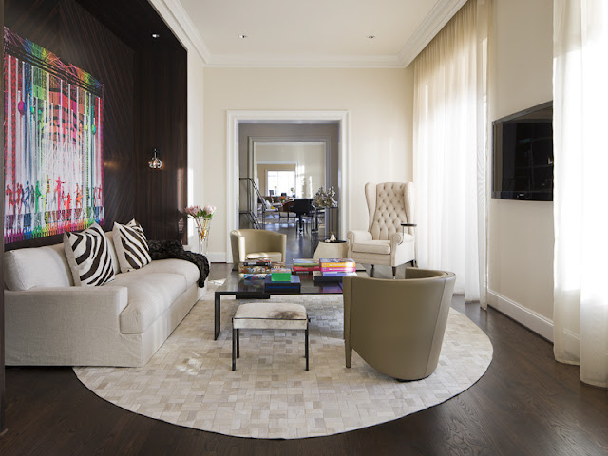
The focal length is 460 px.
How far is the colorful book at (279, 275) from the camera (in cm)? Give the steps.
Opposite edges: (270, 274), (291, 274)
Real size ≈ 15.9 cm
Size in pixels = 291 − 270 = 21 px
Distance = focal length × real size ÷ size in pixels = 460 × 15.9 ÷ 21 = 348.3 cm
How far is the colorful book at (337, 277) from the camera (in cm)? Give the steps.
Opposite edges: (312, 273), (356, 275)
Real size ≈ 36.1 cm
Size in pixels = √((356 − 312)² + (275 − 273)²) = 44 px
Distance = focal length × real size ÷ size in pixels = 460 × 36.1 ÷ 44 = 377.4 cm
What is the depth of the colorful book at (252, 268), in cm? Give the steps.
Opposite edges: (238, 267), (271, 268)
Real size ≈ 28.1 cm
Size in pixels = √((271 − 238)² + (268 − 267)²) = 33 px
Distance = focal length × real size ÷ size in pixels = 460 × 28.1 ÷ 33 = 391.7 cm
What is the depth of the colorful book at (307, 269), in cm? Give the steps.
Opposite edges: (292, 268), (319, 268)
Real size ≈ 24.1 cm
Size in pixels = 319 − 292 = 27 px
Distance = focal length × real size ÷ size in pixels = 460 × 24.1 ÷ 27 = 410.6 cm
